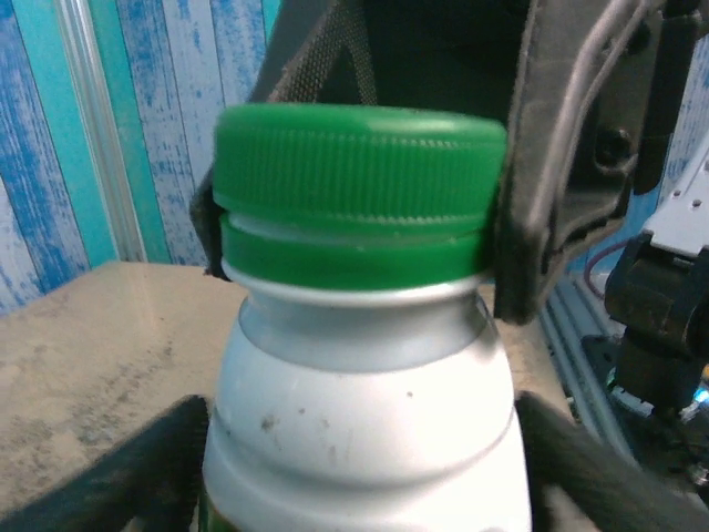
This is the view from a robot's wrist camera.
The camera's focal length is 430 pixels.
> How far apart, point to point, are pixel (x=47, y=265) and the white bottle @ (x=360, y=443)? Tell me briefly.
That's roughly 77.2 cm.
> is the white bottle @ (x=360, y=443) nearer to camera compared to pixel (x=104, y=394)
Yep
> Find the difference in distance from the camera, pixel (x=47, y=265) versus pixel (x=659, y=142). Tell me briefly.
55.3 cm, approximately.
> Which would the camera see as farther away: pixel (x=208, y=381) or pixel (x=198, y=279)? Tell me briefly.
Pixel (x=198, y=279) is further away.
